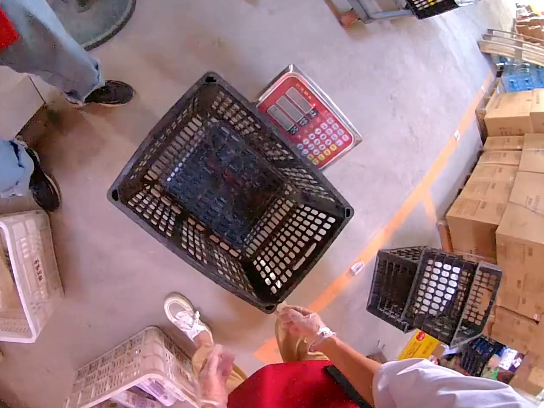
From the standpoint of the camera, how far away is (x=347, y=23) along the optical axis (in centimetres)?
109.2

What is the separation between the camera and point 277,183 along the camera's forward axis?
2.858ft

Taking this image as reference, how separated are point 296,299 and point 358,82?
1.080 m

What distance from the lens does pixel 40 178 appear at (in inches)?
24.29

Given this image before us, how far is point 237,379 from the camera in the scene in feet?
2.090

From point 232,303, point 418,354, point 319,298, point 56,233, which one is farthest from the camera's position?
point 418,354

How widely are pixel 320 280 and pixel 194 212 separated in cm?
66.3

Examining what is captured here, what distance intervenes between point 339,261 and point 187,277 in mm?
678

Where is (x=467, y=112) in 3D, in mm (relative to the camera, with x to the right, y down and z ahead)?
(1797, -848, 1798)

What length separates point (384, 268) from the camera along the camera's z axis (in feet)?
4.000

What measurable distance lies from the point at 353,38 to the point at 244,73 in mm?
647

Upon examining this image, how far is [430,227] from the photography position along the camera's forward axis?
1.483 m

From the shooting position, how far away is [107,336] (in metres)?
0.781

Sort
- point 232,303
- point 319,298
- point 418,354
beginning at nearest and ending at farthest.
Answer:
point 232,303 → point 319,298 → point 418,354

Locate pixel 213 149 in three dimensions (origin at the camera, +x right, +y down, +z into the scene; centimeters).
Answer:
(-18.3, -17.1, 79.8)

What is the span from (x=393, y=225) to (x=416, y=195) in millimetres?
263

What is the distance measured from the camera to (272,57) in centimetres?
100.3

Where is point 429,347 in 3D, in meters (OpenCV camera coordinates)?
(1.121, 0.969, 1.384)

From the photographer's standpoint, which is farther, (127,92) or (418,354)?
(418,354)

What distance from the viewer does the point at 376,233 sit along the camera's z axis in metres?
1.253

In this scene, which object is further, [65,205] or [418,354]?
[418,354]

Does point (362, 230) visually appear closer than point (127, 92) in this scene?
No

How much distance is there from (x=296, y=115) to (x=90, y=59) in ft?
1.758
